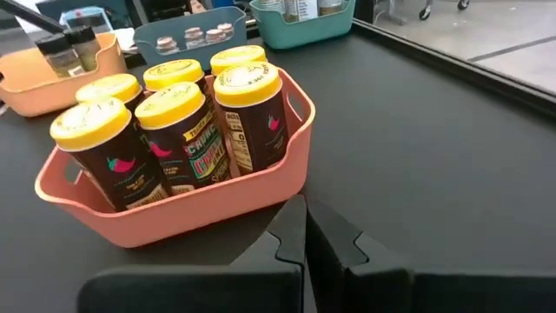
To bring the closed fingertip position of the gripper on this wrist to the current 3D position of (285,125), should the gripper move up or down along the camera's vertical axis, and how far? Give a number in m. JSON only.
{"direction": "up", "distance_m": 0.044}

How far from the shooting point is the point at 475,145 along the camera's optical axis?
0.900 feet

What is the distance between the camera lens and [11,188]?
1.073 ft

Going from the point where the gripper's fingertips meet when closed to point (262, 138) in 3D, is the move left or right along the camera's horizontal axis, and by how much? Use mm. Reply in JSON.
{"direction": "left", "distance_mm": 23}

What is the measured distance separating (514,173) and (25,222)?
1.512ft

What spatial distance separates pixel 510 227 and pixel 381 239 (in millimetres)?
92

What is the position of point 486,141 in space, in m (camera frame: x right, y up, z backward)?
(0.207, 0.016, -0.276)

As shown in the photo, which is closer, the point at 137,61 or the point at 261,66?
the point at 261,66

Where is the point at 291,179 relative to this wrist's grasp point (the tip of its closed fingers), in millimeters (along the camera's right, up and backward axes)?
(0, 1, -117)

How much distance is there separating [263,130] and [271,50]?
0.420 meters

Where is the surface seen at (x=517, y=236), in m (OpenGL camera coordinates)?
(0.167, -0.055, -0.195)

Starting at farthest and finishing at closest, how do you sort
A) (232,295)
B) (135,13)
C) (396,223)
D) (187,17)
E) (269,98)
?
(135,13) → (187,17) → (396,223) → (269,98) → (232,295)

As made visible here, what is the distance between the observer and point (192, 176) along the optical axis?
216 millimetres

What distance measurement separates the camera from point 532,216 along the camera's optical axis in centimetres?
20.6

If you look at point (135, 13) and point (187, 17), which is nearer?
point (187, 17)

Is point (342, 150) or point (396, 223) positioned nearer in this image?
point (396, 223)

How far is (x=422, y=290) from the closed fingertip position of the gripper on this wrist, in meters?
0.075

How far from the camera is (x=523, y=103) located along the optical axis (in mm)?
311

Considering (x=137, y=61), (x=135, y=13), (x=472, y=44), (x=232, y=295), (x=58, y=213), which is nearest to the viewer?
(x=232, y=295)

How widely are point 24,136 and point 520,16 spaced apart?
4162mm

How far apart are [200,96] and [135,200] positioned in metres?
0.096

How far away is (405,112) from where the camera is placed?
13.25 inches

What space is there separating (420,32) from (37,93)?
3.484 metres

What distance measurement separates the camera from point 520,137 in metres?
0.274

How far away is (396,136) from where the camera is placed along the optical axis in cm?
30.2

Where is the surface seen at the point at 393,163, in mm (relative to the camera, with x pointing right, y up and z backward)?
(111, -5, -271)

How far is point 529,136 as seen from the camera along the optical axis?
0.897ft
